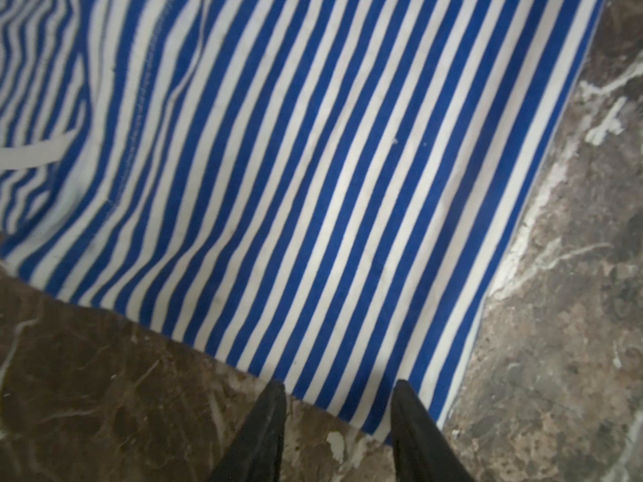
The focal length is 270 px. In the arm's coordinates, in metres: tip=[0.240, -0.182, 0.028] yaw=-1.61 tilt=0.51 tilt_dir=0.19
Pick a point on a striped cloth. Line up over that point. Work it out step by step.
Striped cloth: at (256, 174)
Going straight down, the gripper lands at: (344, 368)
Offset right in the image ≈ -0.036 m
Offset up in the image ≈ 0.078 m
Image right, in the arm's axes = (cos(yaw), sin(yaw)) = (cos(-1.61), sin(-1.61)) = (-0.039, -0.999)
Image up, in the arm's axes = (-sin(yaw), cos(yaw)) = (0.999, -0.039)
Move = offset right × image right + offset up × image up = -0.036 × (-0.039, -0.999) + 0.078 × (0.999, -0.039) = (0.079, 0.033) m
New position = tip + move = (0.240, -0.182) + (0.079, 0.033) = (0.319, -0.149) m
Length of the move = √(0.079² + 0.033²) = 0.086 m
Already lined up (within 0.02 m)? 0.086 ≥ 0.02, so no
